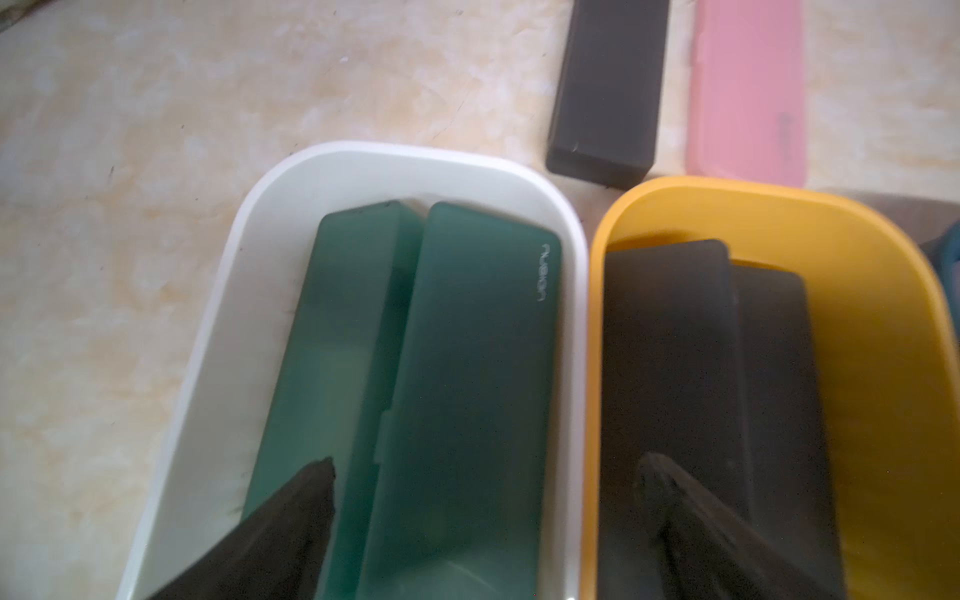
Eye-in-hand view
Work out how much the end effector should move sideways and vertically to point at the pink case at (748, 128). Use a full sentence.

Move the gripper 18.3 cm to the right and 8.1 cm up.

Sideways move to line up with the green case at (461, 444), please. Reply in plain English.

Roughly 1.4 cm to the left for the green case at (461, 444).

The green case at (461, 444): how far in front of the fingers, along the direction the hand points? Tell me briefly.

Around 3.7 cm forward.

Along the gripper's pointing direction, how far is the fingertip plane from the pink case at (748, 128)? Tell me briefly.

About 20.3 cm, forward only.

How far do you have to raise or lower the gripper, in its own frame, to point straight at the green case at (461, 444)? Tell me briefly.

Go 2.6 cm down.

